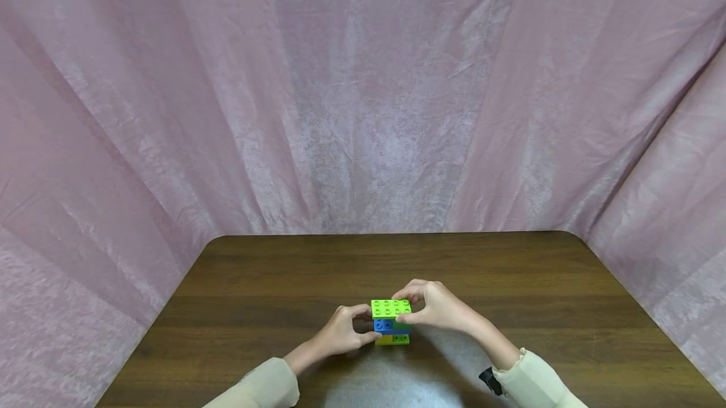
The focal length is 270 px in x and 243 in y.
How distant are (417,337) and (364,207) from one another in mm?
339

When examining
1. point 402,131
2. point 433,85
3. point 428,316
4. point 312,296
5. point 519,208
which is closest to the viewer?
point 428,316

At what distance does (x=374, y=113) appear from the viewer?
1.694ft

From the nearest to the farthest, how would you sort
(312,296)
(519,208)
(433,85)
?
(433,85) → (312,296) → (519,208)

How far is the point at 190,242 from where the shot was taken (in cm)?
69.7

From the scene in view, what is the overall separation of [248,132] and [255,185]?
0.489 feet

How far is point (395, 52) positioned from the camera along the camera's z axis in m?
0.440

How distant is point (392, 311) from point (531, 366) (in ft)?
0.634

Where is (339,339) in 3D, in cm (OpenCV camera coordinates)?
(-4.4, 24.3, 44.0)

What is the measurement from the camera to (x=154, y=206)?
59.0 cm

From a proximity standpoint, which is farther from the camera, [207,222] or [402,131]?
[207,222]

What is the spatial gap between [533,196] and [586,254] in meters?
0.222

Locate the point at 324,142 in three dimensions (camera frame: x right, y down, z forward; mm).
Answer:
(-85, -137, 560)

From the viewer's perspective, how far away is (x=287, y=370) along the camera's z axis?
380mm

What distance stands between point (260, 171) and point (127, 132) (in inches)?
9.65

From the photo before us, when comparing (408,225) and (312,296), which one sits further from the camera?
(408,225)

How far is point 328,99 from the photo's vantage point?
0.496 m

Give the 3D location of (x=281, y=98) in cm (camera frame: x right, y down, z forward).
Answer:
(-15.4, -20.9, 49.6)

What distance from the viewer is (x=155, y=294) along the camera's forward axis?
0.590 m

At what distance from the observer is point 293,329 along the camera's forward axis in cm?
54.8

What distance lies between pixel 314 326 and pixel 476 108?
22.04 inches

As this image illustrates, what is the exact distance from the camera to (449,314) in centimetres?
37.7

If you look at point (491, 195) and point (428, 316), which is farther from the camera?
point (491, 195)
